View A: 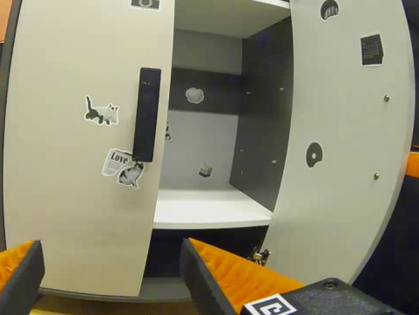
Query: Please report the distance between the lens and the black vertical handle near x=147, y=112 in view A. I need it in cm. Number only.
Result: 38.2
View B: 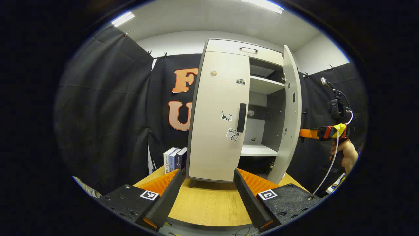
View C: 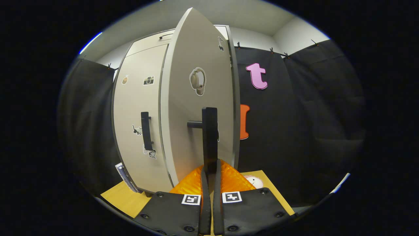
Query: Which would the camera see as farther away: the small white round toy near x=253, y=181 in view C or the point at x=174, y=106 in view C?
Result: small white round toy near x=253, y=181 in view C
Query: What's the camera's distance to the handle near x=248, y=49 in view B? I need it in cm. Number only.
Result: 48.4
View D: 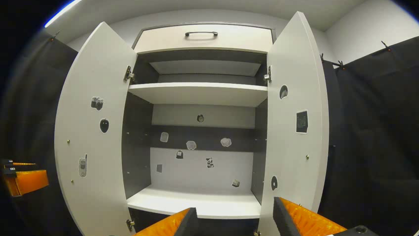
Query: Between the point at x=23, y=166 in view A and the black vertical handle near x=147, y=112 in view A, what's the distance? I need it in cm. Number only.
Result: 22.7
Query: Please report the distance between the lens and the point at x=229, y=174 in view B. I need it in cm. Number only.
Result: 52.0
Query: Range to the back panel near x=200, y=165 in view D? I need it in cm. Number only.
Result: 43.4
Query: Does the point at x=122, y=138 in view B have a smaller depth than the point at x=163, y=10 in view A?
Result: nope
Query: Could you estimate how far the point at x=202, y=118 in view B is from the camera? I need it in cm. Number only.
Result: 51.0
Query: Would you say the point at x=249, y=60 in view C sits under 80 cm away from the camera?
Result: yep
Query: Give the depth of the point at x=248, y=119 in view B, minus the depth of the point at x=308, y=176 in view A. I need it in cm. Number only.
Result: 32.7
